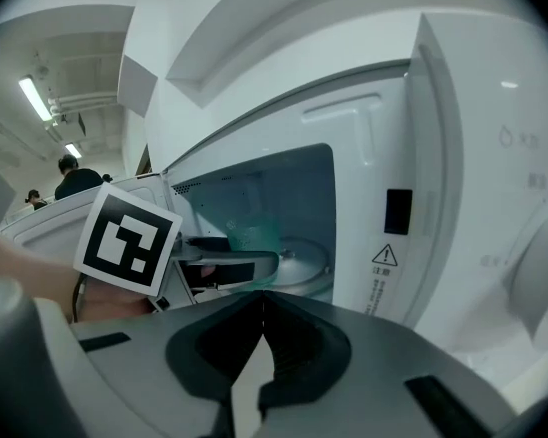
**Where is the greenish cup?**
inside the microwave

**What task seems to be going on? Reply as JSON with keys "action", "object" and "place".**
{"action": "placing or removing", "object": "greenish cup", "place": "microwave"}

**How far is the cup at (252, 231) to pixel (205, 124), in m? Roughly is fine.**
0.64 meters.

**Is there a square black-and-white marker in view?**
Yes, there is a square black-and-white marker on the left.

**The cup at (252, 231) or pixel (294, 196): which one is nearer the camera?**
The cup at (252, 231).

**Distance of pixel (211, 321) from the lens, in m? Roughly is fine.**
0.06 meters.

